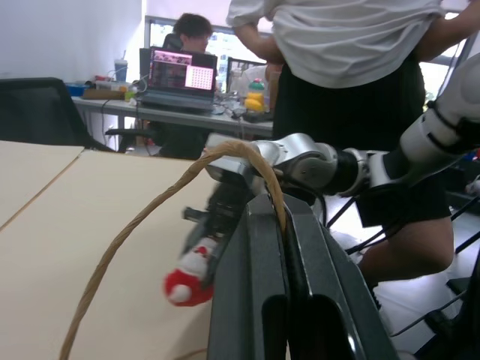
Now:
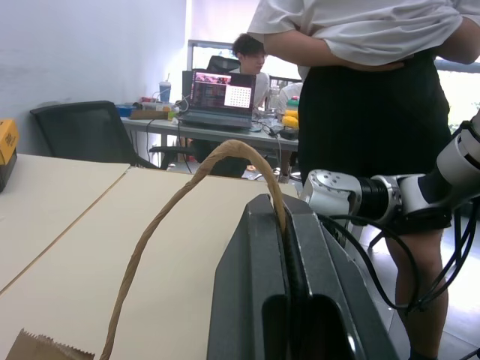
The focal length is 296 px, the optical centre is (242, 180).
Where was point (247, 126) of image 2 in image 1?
[209, 108]
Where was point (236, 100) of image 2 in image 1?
[198, 82]
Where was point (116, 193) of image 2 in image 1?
[69, 178]
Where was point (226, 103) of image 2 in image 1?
[187, 85]
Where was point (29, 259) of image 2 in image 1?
out of view
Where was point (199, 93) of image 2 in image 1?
[159, 73]
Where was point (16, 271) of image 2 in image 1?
out of view
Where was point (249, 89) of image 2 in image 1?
[211, 70]
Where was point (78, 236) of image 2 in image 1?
[25, 226]
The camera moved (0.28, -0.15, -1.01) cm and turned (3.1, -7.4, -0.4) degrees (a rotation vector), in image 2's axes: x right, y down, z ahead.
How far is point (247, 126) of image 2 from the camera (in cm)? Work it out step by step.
Match in image 1: (209, 108)
Lens distortion: small
With the camera's turn undone = (209, 108) rotated by (-3.1, 7.4, 0.4) degrees = (248, 125)
Parallax in x = 248 − 247 = 1 px, too small to triangulate
Depth by eye ≈ 119.4 cm
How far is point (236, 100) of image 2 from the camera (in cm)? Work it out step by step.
Match in image 1: (198, 82)
Lens distortion: small
With the camera's turn undone = (198, 82) rotated by (-3.1, 7.4, 0.4) degrees = (238, 100)
Parallax in x = 238 − 236 = 2 px, too small to triangulate
Depth by eye ≈ 124.2 cm
